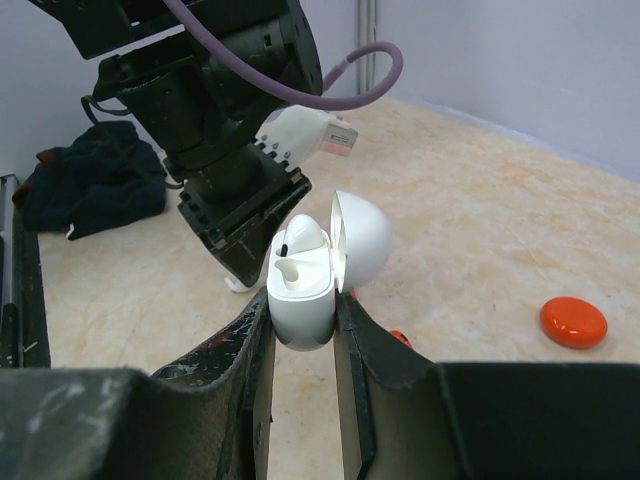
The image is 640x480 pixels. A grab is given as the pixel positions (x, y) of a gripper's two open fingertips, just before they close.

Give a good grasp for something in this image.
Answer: [[526, 308], [616, 349]]

